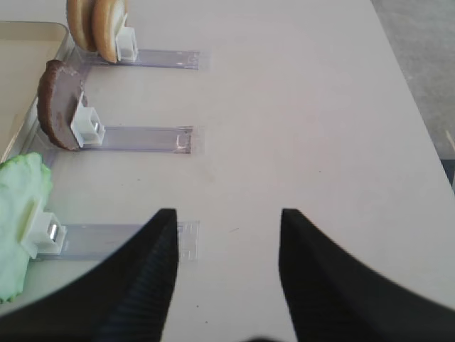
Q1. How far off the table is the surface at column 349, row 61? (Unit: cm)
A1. 0.0 cm

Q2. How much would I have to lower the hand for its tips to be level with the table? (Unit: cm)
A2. 20.1 cm

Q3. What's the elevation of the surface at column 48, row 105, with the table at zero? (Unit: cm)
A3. 8.3 cm

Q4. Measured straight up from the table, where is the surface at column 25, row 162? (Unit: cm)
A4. 8.0 cm

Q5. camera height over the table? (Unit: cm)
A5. 31.4 cm

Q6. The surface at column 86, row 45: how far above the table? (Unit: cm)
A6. 4.4 cm

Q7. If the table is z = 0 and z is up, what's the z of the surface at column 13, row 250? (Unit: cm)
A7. 4.8 cm

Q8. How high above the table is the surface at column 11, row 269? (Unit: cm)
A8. 3.9 cm

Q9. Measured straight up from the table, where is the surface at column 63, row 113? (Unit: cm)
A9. 6.1 cm

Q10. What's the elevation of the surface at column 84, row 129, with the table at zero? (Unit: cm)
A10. 3.0 cm

